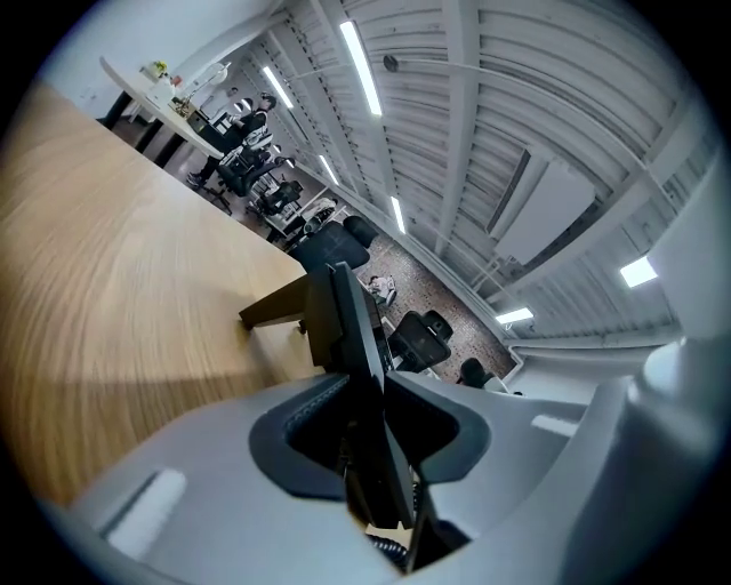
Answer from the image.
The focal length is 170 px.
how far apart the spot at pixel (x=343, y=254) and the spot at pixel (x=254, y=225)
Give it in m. 3.021m
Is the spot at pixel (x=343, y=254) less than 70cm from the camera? no
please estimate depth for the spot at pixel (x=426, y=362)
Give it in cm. 138.6cm
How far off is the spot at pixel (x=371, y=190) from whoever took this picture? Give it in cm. 457.0cm
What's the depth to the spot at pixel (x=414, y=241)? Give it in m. 4.473m
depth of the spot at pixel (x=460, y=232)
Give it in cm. 307.8cm
